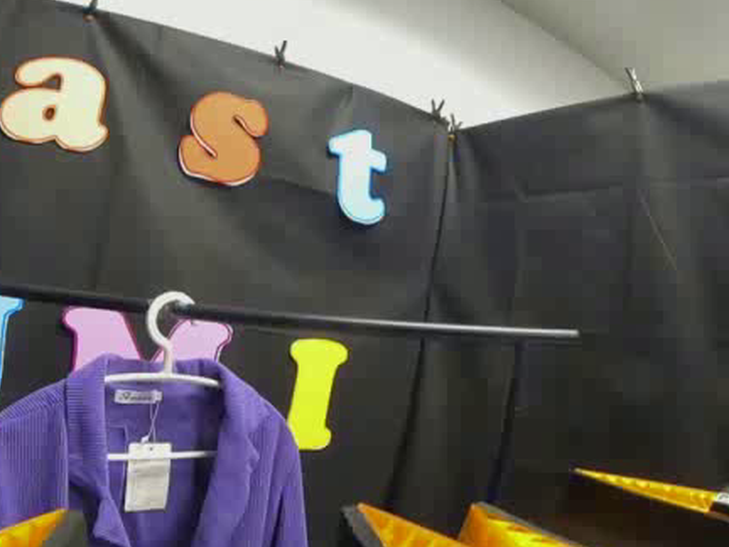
Prompt: If you measured straight from the purple ribbed button-up jacket at 151,544 to the surface at 432,483 with a ruler, what would you get? (Unit: centimeters)
Response: 101.0 centimeters

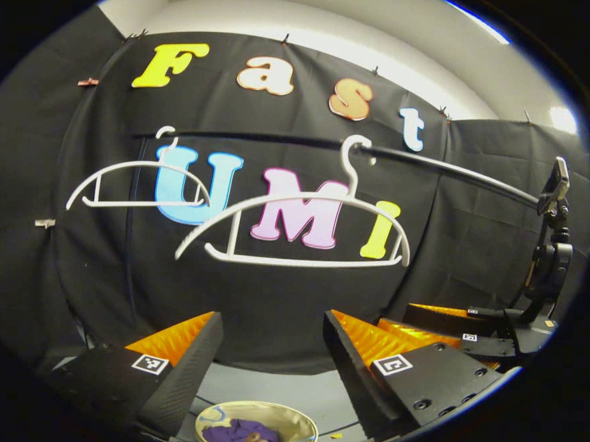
Prompt: If you measured straight from the surface at 315,373 to the surface at 153,288 with a ruler, what would you get? (Unit: centimeters)
Response: 85.2 centimeters

